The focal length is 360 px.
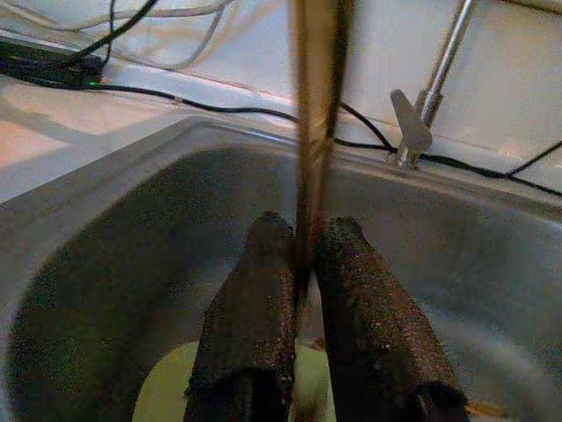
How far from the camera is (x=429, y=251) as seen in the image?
0.416 m

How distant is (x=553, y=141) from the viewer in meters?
0.452

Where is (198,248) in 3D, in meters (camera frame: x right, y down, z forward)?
(-0.084, 0.043, 0.359)

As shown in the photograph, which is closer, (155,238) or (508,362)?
(155,238)

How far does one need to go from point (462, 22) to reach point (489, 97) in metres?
0.122

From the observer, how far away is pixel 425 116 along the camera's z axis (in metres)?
0.398

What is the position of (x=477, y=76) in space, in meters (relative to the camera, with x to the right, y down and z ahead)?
(0.242, -0.159, 0.429)

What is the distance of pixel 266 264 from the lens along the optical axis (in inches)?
2.82

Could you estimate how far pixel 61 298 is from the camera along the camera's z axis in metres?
0.160

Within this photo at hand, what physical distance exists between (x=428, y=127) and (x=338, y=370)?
15.57 inches

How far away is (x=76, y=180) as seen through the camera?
0.707 feet

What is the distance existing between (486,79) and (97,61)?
481 millimetres

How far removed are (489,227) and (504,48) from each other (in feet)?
0.695

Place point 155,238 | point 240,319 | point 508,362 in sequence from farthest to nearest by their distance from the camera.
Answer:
point 508,362 → point 155,238 → point 240,319

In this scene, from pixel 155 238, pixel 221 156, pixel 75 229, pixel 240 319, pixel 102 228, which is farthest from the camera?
pixel 221 156

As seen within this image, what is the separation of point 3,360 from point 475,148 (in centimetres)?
51.2

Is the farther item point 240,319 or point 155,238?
point 155,238

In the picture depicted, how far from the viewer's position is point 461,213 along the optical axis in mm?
395

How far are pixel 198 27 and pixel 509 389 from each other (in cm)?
54.8

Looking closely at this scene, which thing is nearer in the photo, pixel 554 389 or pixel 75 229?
pixel 75 229

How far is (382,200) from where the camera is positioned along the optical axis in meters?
0.400

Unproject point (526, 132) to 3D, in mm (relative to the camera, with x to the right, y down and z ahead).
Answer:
(319, -95, 451)

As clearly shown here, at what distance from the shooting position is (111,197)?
0.211 m
